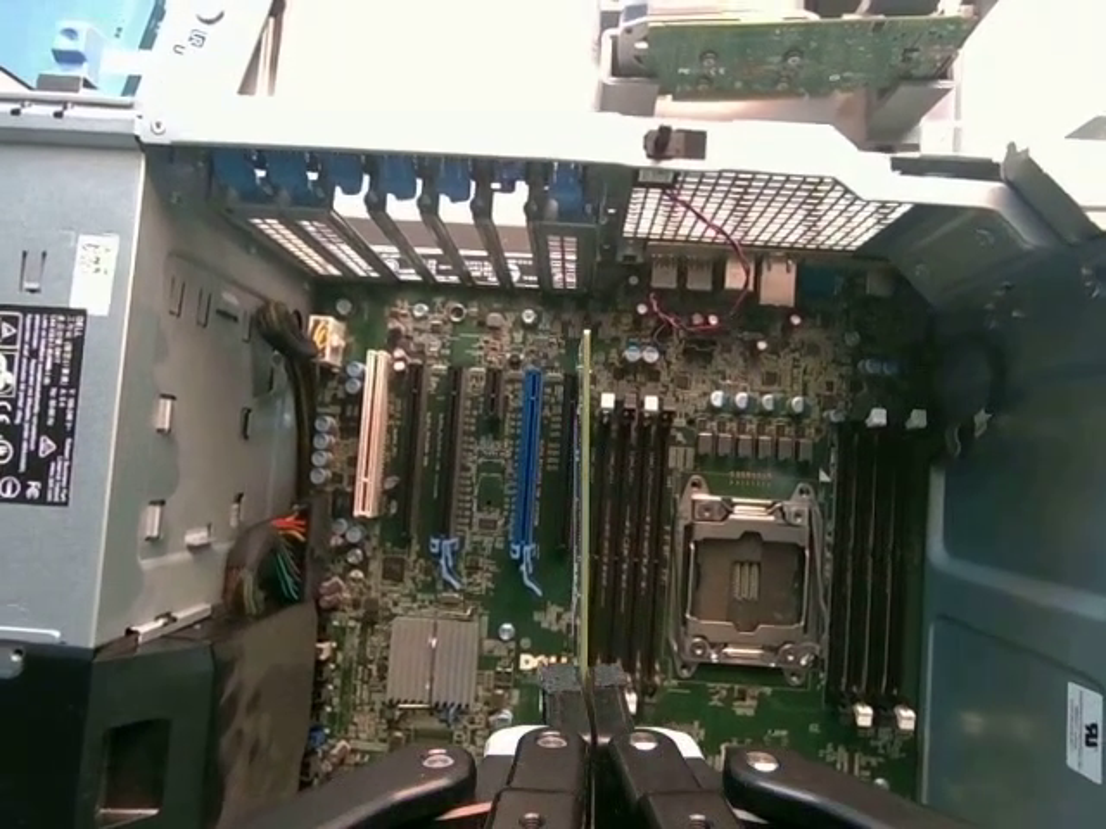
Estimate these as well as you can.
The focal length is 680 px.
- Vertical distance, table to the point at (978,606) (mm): 43
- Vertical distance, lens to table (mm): 358
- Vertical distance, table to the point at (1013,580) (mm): 67
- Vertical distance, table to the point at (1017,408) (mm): 72
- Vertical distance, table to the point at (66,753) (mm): 139
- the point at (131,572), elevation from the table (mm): 125
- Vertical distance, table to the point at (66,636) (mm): 139
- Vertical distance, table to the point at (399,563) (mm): 0
